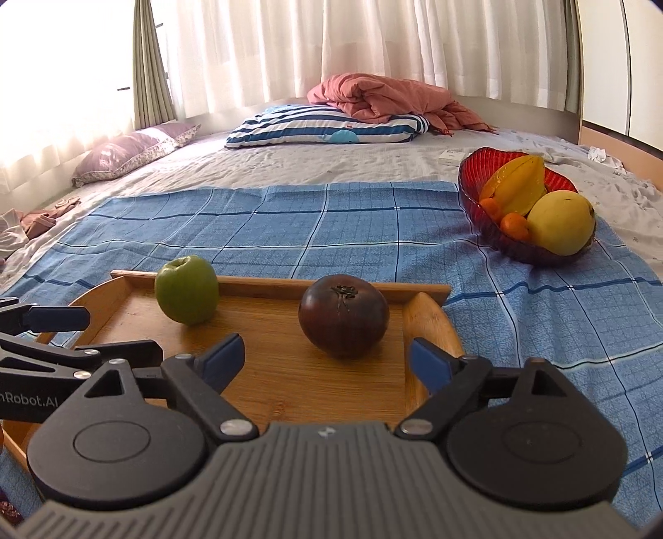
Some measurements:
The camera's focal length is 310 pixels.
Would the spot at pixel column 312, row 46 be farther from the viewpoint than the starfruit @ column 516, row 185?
yes

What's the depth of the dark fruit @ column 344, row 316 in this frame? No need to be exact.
The camera is 21 cm from the dark fruit @ column 344, row 316.

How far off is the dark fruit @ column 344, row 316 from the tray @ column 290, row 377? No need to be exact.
Looks like 6 cm.

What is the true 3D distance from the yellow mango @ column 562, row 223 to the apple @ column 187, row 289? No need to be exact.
It comes to 39 cm.

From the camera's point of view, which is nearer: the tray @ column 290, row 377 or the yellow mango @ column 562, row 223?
I'd say the tray.

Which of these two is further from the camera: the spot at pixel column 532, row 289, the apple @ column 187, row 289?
My answer is the spot at pixel column 532, row 289.

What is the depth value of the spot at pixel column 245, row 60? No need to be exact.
Looks like 132 cm.

